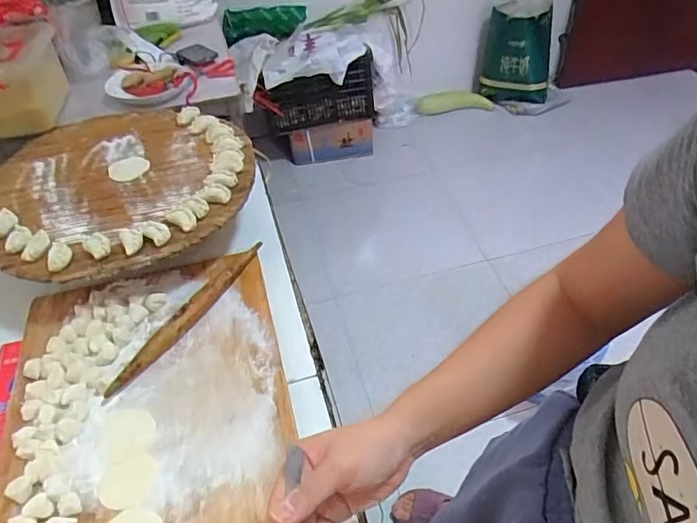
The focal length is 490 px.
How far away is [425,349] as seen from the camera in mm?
1657

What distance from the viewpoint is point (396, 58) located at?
2.16m

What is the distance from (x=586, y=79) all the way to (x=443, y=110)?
0.71 metres

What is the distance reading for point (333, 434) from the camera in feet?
1.18

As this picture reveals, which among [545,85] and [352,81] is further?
[545,85]

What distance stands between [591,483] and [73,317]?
2.522ft

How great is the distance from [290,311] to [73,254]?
337 millimetres

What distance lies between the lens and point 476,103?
2564 mm

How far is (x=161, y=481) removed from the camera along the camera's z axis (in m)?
0.60

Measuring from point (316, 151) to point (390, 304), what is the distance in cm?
98.3

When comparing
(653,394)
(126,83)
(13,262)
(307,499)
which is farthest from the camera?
(126,83)

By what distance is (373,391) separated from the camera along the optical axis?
1556mm

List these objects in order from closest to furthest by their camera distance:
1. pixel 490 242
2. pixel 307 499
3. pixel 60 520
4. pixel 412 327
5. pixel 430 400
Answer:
pixel 307 499
pixel 430 400
pixel 60 520
pixel 412 327
pixel 490 242

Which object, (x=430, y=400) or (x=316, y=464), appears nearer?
(x=316, y=464)

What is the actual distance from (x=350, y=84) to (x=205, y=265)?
1.46 meters

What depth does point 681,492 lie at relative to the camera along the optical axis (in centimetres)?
22.2

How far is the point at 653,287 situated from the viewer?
37.2cm

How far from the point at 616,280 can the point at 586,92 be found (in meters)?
2.37

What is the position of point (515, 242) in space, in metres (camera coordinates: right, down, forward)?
(0.666, -0.075, 1.894)

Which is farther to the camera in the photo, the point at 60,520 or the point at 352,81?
the point at 352,81

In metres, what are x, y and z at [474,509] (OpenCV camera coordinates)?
(0.139, 0.272, 0.512)

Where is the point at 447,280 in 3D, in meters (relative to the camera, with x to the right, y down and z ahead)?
(0.368, 0.072, 1.762)

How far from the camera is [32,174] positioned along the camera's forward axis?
954 mm
